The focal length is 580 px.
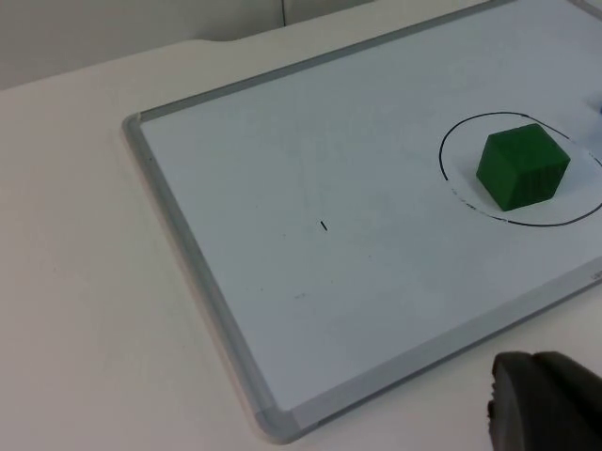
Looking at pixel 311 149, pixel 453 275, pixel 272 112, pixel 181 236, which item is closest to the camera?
pixel 453 275

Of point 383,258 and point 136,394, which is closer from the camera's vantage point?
point 136,394

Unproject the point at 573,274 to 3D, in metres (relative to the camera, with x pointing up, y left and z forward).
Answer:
(-0.031, -0.215, 0.467)

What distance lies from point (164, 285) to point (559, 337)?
1.018 feet

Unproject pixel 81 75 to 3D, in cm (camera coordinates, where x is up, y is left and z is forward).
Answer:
(18.8, 26.1, 68.0)

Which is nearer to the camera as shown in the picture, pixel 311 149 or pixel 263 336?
pixel 263 336

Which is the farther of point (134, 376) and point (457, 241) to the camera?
point (457, 241)

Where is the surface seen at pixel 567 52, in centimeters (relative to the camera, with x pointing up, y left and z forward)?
(21.1, -30.1, 66.7)

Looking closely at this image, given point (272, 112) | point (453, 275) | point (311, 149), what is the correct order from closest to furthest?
point (453, 275) < point (311, 149) < point (272, 112)

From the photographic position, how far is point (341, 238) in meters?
0.50

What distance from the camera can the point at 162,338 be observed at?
0.44 meters

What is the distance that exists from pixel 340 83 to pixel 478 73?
0.501 ft

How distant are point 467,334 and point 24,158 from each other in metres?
0.46

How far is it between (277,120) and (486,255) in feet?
0.85

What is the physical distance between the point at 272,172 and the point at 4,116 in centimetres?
31.3

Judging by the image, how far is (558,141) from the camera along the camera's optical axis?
56.8cm

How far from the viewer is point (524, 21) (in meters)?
0.71

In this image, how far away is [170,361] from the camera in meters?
0.43

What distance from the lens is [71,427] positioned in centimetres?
39.8

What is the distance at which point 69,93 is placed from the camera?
2.159ft

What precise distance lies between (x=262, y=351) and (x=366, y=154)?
234mm

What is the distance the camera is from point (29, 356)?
43.6cm

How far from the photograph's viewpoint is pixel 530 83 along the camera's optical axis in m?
0.63
